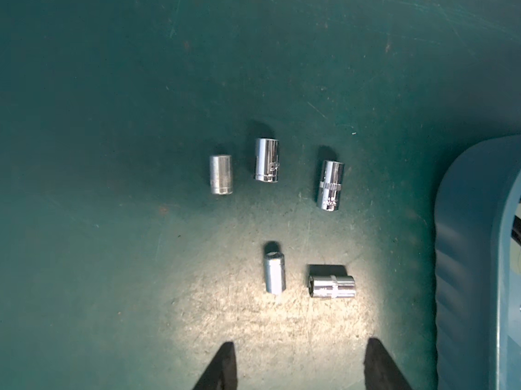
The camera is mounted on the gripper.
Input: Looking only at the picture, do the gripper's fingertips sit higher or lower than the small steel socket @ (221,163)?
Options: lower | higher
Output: lower
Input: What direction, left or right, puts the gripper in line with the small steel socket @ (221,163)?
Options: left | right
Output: left
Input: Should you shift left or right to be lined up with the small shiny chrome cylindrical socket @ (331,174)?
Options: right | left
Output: right
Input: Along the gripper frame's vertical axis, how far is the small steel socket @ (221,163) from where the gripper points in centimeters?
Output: 1.6 cm up
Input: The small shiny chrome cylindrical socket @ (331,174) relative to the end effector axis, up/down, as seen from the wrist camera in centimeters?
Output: 0.6 cm up
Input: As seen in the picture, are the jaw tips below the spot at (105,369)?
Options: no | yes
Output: no
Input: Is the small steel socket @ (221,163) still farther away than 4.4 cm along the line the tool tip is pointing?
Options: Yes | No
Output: Yes
